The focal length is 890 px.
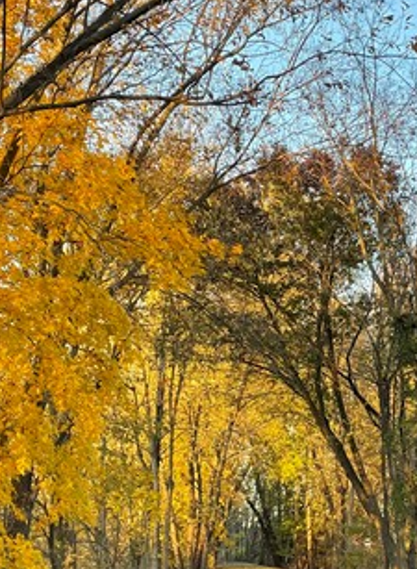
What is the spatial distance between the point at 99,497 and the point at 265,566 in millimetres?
34913

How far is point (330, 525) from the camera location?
38.2 m

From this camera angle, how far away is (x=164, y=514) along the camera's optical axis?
1968 centimetres

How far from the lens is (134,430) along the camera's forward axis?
74.9ft

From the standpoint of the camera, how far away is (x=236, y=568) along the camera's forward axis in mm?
48031

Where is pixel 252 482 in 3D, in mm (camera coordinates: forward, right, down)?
(46319, 2203, 10076)

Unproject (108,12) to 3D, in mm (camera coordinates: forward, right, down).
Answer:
(5717, -652, -1777)

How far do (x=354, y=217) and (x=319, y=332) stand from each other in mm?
2750

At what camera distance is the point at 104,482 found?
651 inches

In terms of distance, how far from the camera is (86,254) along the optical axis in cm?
898

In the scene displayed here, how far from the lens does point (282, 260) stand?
64.6 ft

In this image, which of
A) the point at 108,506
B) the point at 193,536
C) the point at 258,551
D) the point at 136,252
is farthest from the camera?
the point at 258,551

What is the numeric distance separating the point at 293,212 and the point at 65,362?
1122 centimetres

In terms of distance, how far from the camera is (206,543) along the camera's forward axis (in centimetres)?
3164

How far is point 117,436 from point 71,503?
1297cm

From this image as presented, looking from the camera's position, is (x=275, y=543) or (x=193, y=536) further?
(x=275, y=543)

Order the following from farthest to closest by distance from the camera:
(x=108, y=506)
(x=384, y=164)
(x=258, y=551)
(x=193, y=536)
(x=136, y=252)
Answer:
(x=258, y=551), (x=193, y=536), (x=108, y=506), (x=384, y=164), (x=136, y=252)

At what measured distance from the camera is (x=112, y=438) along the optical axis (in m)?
25.6

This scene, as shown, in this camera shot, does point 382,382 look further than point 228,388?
No

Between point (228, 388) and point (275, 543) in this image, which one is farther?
point (275, 543)

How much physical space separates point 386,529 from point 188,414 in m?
9.93

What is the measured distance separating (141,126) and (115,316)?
4494mm

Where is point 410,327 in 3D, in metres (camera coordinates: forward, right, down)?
(18.12, 3.97, 0.83)
